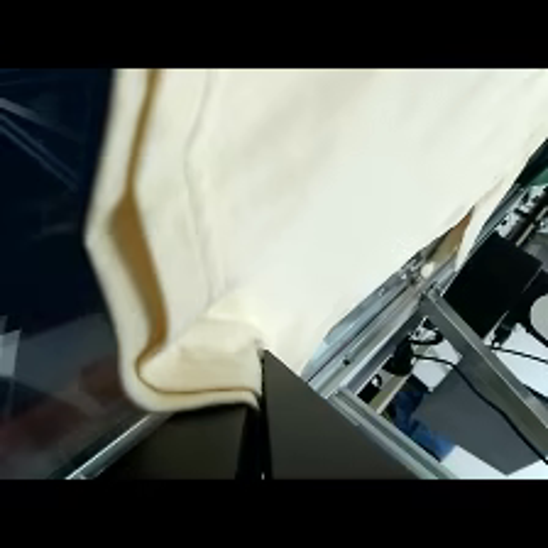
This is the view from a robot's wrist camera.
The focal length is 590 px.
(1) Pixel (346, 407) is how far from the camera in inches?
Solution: 19 inches.
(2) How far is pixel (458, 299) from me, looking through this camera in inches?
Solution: 29 inches.
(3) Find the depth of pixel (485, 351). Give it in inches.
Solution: 21 inches.
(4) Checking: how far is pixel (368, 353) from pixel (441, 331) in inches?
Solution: 4 inches.
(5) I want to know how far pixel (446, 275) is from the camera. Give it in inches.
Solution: 25 inches.
